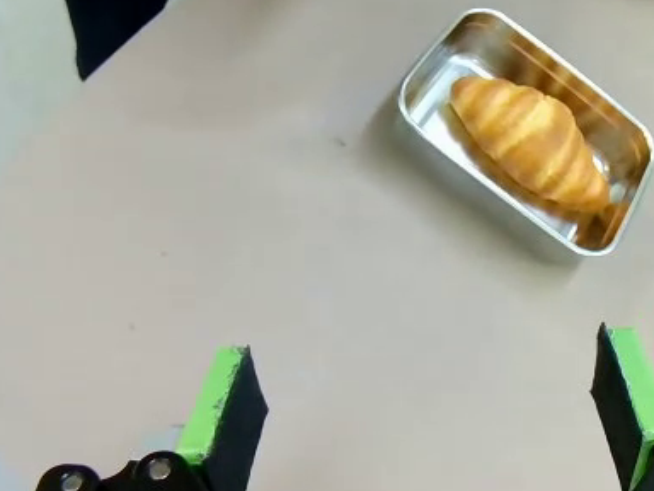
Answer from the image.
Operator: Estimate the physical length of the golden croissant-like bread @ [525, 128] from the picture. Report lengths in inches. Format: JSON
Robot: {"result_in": 5.5}
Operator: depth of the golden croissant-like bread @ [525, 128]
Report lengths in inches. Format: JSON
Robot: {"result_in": 17.3}
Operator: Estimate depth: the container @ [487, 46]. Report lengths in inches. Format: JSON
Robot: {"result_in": 18.3}
